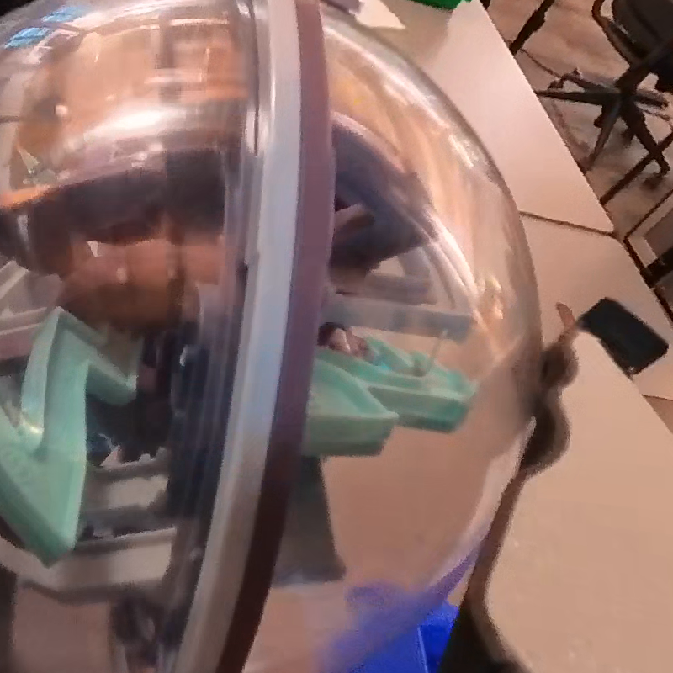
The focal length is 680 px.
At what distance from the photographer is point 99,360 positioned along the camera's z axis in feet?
0.309

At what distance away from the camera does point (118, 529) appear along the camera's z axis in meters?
0.092

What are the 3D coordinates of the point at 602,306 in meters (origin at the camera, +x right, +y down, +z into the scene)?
(0.243, -0.026, 0.749)

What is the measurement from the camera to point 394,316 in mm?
111

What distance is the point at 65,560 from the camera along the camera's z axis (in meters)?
0.092

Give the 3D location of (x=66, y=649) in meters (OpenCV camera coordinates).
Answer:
(-0.043, 0.049, 0.098)

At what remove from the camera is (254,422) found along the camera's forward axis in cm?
8.3

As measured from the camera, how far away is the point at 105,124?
0.102 meters

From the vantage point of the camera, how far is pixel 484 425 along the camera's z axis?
11.9 centimetres

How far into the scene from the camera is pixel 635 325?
74.3 cm

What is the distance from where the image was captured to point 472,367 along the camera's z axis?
118mm
